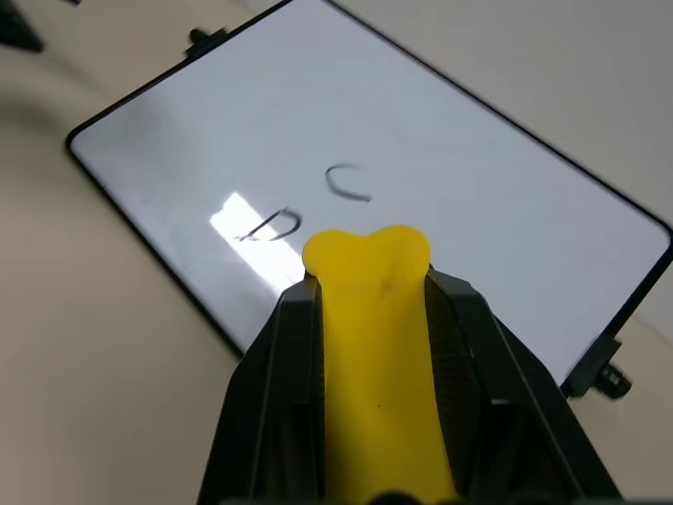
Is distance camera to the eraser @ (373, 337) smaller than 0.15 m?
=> yes
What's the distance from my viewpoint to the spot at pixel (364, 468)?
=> 0.080 m
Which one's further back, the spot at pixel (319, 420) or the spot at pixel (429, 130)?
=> the spot at pixel (429, 130)
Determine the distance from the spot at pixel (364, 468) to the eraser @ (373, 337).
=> 0.026 m
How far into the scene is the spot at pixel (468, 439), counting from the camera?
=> 0.066 m
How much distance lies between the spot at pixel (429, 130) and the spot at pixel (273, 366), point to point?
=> 0.202 m
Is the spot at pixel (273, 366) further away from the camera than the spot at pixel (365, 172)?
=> no
